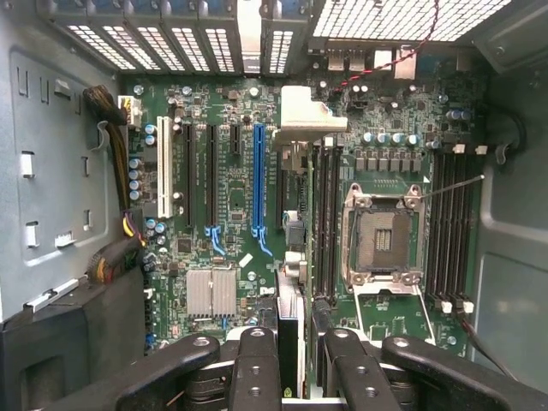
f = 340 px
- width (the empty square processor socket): 49 mm
